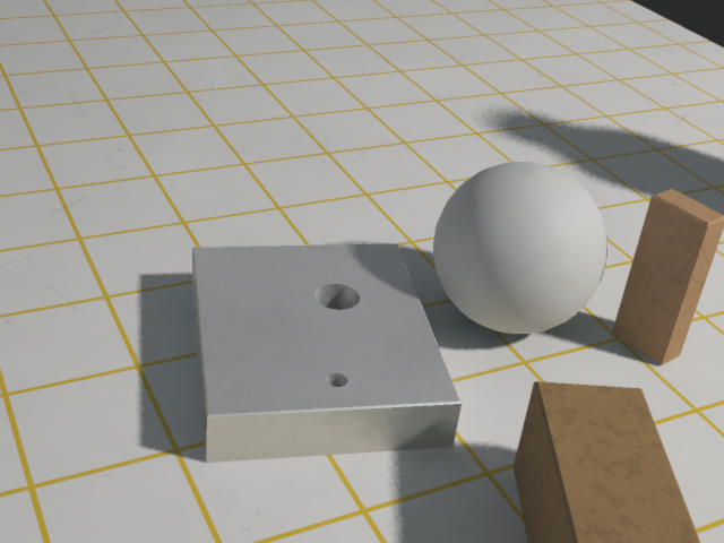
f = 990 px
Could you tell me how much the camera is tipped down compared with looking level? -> 33 deg
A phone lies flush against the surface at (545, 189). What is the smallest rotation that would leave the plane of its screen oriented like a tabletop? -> 19 deg
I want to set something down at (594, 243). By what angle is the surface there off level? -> 63 deg
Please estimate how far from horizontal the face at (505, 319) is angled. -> 65 deg
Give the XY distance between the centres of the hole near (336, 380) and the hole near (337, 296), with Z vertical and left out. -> 0.04 m
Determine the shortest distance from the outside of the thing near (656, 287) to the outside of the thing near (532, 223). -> 0.01 m
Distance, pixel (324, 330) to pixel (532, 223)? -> 0.07 m
